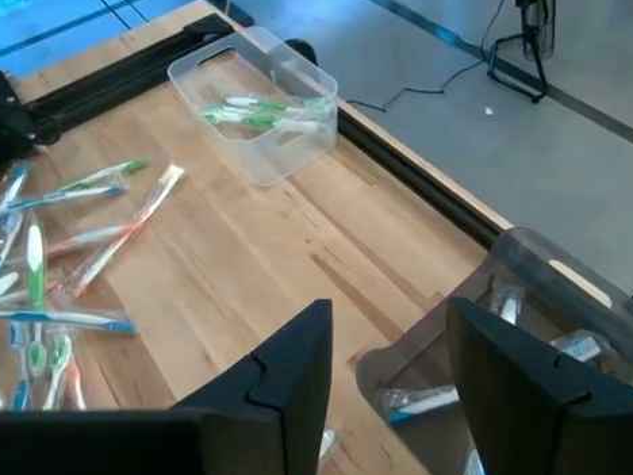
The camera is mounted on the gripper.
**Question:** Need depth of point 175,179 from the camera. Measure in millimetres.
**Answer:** 547 millimetres.

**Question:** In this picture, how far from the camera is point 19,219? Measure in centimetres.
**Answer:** 52.9 centimetres.

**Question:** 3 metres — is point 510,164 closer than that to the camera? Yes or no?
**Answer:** Yes.

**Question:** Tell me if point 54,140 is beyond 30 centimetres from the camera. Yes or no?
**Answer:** Yes.

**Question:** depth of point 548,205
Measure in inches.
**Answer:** 57.6 inches.

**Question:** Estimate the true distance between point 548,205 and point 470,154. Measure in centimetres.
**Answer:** 35.2 centimetres.

